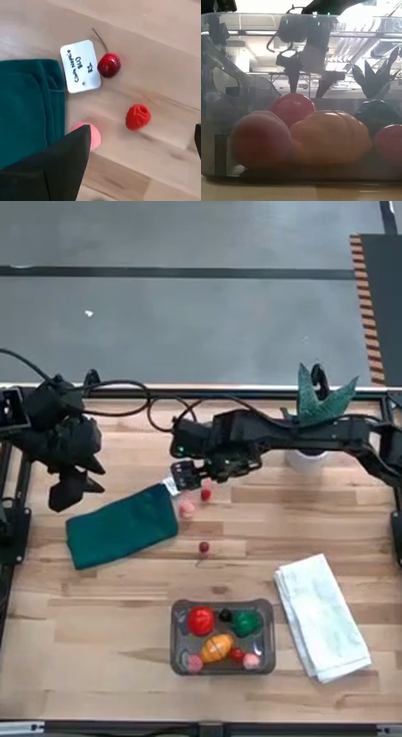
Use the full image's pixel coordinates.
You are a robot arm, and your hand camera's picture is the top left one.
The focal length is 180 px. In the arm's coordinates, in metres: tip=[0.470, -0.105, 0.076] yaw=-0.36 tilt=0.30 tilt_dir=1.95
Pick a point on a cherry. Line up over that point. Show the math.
Cherry: pixel (109, 64)
Spot straight below the gripper: (154, 108)
Error right in the picture ≈ -0.041 m
Error up in the picture ≈ 0.042 m
Picture right, in the arm's axes = (cos(yaw), sin(yaw)) = (cos(-0.36), sin(-0.36)) = (0.936, -0.352)
Picture up, in the arm's axes = (-sin(yaw), cos(yaw)) = (0.352, 0.936)
Move = error right × picture right + error up × picture up = -0.041 × (0.936, -0.352) + 0.042 × (0.352, 0.936) = (-0.024, 0.054) m
Target = tip + move = (0.470, -0.105) + (-0.024, 0.054) = (0.446, -0.051) m
Distance to move = √((-0.024)² + 0.054²) = 0.059 m
Lined up to begin with (within 0.02 m)? 0.059 ≥ 0.02, so no
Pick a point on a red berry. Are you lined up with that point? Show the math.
Red berry: pixel (138, 116)
Spot straight below the gripper: (154, 108)
Error right in the picture ≈ -0.014 m
Error up in the picture ≈ -0.005 m
Picture right, in the arm's axes = (cos(yaw), sin(yaw)) = (cos(-0.36), sin(-0.36)) = (0.936, -0.352)
Picture up, in the arm's axes = (-sin(yaw), cos(yaw)) = (0.352, 0.936)
Move = error right × picture right + error up × picture up = -0.014 × (0.936, -0.352) + (-0.005) × (0.352, 0.936) = (-0.015, 0.000) m
Target = tip + move = (0.470, -0.105) + (-0.015, 0.000) = (0.455, -0.105) m
Distance to move = √((-0.015)² + 0.000²) = 0.015 m
Lined up (within 0.02 m)? 0.015 < 0.02, so yes
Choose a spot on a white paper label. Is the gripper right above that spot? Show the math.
White paper label: pixel (80, 72)
Spot straight below the gripper: (154, 108)
Error right in the picture ≈ -0.076 m
Error up in the picture ≈ 0.035 m
Picture right, in the arm's axes = (cos(yaw), sin(yaw)) = (cos(-0.36), sin(-0.36)) = (0.936, -0.352)
Picture up, in the arm's axes = (-sin(yaw), cos(yaw)) = (0.352, 0.936)
Move = error right × picture right + error up × picture up = -0.076 × (0.936, -0.352) + 0.035 × (0.352, 0.936) = (-0.059, 0.060) m
Target = tip + move = (0.470, -0.105) + (-0.059, 0.060) = (0.411, -0.045) m
Distance to move = √((-0.059)² + 0.060²) = 0.084 m
Lined up (within 0.02 m)? 0.084 ≥ 0.02, so no
